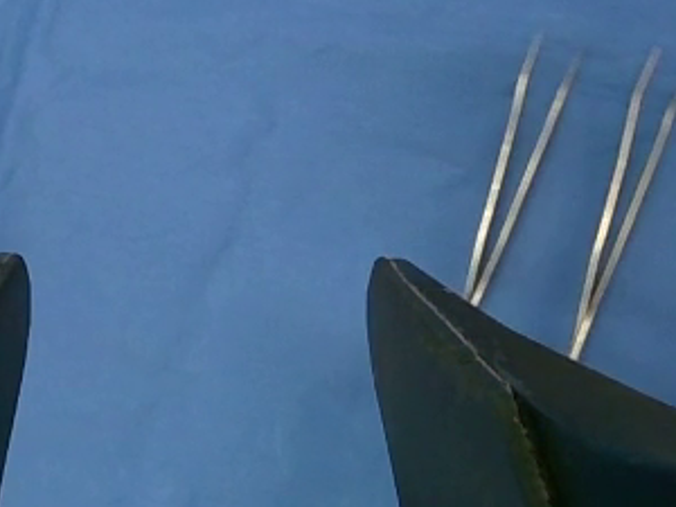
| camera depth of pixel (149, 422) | 319 mm. |
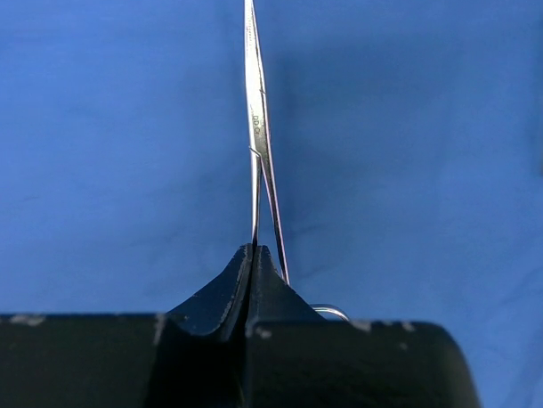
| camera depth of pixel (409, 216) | 201 mm. |
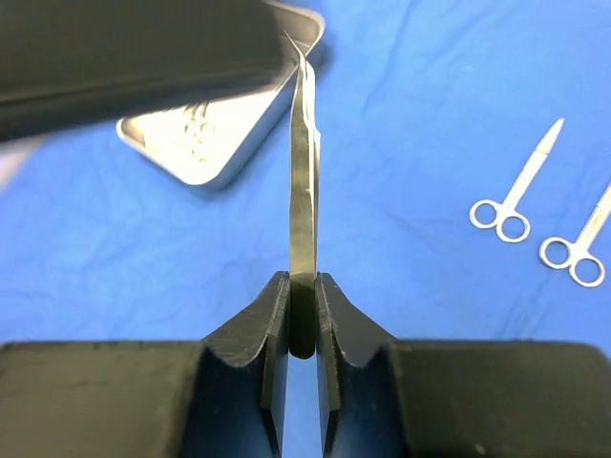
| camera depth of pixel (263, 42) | 70 mm. |
